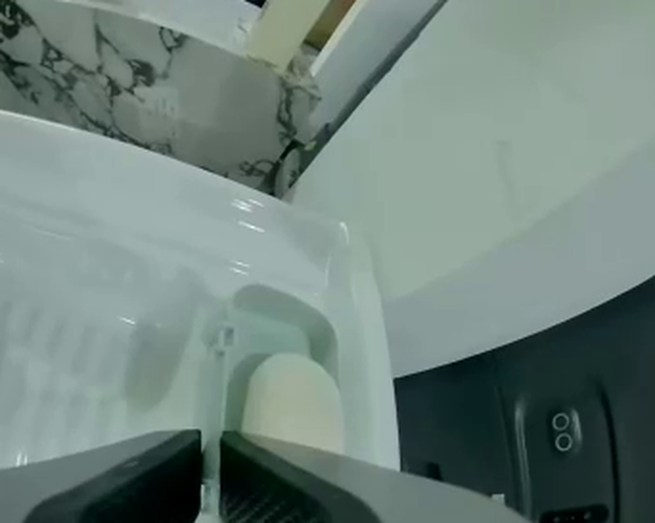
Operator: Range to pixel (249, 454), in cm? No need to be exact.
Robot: 8 centimeters.
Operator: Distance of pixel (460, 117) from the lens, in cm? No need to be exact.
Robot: 20 centimeters.
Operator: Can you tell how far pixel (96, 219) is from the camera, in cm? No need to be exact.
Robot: 12 centimeters.
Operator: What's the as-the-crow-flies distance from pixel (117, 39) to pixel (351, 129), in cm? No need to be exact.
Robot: 29 centimeters.
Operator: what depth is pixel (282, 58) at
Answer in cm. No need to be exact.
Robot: 39 centimeters.
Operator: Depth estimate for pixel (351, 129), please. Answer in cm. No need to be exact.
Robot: 31 centimeters.
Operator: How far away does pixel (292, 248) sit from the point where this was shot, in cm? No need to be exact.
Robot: 19 centimeters.
